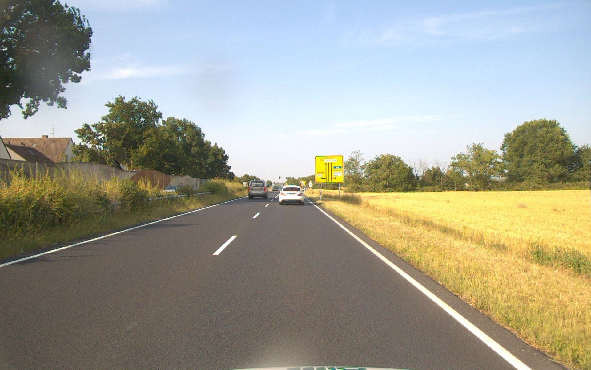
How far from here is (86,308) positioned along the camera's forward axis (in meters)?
6.06

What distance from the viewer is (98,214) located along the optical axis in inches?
654

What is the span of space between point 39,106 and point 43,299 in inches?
1598

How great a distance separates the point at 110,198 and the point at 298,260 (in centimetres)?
1297

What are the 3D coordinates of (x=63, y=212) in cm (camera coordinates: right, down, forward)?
(-718, 87, 1505)

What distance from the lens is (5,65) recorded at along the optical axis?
3804 centimetres

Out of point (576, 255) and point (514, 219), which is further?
point (514, 219)

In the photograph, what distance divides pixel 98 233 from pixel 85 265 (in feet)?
19.4

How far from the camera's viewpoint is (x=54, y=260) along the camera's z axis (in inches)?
393

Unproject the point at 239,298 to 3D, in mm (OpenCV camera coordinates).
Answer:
(-828, 1491, 6699)

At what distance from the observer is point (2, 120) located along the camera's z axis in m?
41.5

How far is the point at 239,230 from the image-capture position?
16622 mm

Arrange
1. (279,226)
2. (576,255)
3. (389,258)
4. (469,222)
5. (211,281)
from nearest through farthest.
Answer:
(211,281), (389,258), (576,255), (279,226), (469,222)

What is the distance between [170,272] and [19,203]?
683 centimetres

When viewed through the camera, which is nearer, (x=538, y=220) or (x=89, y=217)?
(x=89, y=217)

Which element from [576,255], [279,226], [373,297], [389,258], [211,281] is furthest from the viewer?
[279,226]

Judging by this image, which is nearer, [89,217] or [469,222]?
[89,217]

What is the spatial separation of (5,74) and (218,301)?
38.1 metres

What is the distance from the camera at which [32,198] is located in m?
14.2

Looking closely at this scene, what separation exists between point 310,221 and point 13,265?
43.3ft

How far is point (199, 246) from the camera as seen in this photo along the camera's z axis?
12.2 metres

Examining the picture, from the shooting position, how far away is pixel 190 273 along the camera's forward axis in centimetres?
866

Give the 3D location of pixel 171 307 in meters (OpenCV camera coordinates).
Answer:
(-1.62, 1.49, 6.22)
